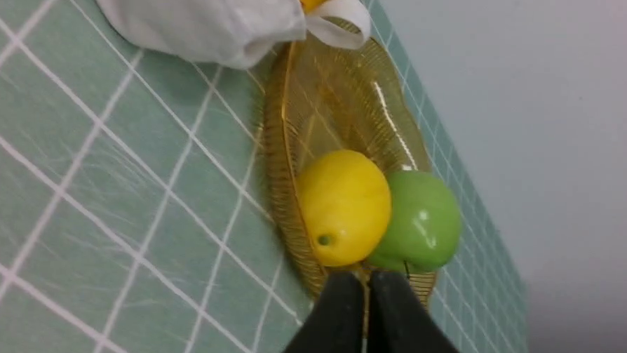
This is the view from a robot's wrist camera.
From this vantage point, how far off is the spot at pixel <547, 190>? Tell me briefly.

The depth of the spot at pixel <547, 190> is 84.0 cm.

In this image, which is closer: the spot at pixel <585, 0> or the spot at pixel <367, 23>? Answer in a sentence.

Of the spot at pixel <585, 0> and the spot at pixel <367, 23>, the one in front from the camera's view is the spot at pixel <367, 23>.

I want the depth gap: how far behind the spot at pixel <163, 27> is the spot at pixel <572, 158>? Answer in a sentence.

The spot at pixel <572, 158> is farther from the camera than the spot at pixel <163, 27> by 50.6 cm.

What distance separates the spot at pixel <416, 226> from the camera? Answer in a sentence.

In this image, the depth of the spot at pixel <416, 226> is roughly 43.9 cm.

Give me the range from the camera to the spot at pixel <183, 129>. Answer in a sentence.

In camera coordinates, the spot at pixel <183, 129> has a depth of 32.4 cm.

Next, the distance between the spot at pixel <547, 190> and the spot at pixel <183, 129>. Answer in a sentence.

The direct distance between the spot at pixel <547, 190> and the spot at pixel <183, 129> works out to 64.3 cm.

